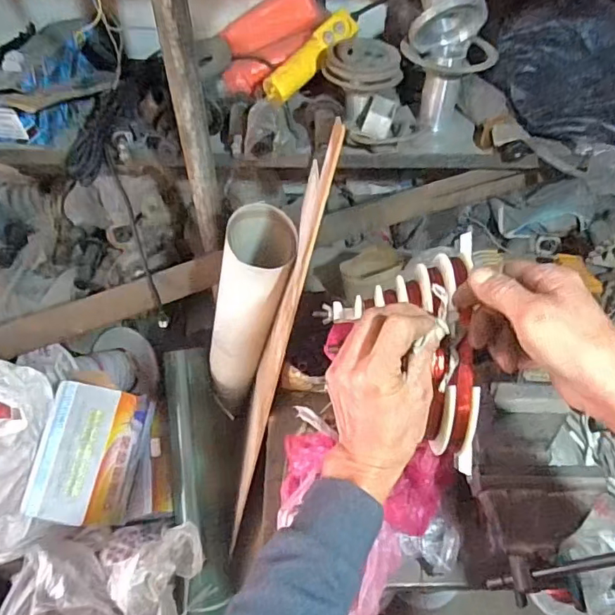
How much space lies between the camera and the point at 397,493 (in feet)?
2.097

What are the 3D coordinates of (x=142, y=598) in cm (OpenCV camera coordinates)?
(-32.4, 57.3, 99.1)

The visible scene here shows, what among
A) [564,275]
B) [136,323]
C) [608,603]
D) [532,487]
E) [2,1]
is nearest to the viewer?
[564,275]

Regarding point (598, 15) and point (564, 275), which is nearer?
point (564, 275)

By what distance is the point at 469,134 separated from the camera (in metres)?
1.019

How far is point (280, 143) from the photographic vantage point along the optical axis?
36.85 inches

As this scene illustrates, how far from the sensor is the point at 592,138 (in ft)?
3.228

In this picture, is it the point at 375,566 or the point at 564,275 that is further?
the point at 375,566

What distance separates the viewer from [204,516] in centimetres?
111.9

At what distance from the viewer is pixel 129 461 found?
1.080 metres

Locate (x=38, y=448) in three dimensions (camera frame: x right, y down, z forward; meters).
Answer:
(-0.541, 0.285, 1.035)

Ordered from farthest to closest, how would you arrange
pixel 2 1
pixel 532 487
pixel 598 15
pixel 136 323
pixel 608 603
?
1. pixel 136 323
2. pixel 2 1
3. pixel 598 15
4. pixel 608 603
5. pixel 532 487

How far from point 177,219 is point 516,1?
2.819 ft

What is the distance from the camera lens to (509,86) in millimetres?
1012

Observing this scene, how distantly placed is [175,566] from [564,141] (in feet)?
3.770

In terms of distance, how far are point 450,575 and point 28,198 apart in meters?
1.267

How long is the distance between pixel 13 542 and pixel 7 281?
564mm

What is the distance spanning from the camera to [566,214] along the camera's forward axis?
130.7 cm

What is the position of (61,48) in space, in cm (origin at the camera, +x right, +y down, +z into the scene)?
(-46.7, -49.1, 101.2)

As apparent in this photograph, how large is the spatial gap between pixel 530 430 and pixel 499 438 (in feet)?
0.132

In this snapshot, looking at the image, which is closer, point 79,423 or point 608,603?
point 608,603

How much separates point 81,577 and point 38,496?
0.635ft

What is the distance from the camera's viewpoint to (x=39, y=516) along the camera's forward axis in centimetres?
97.8
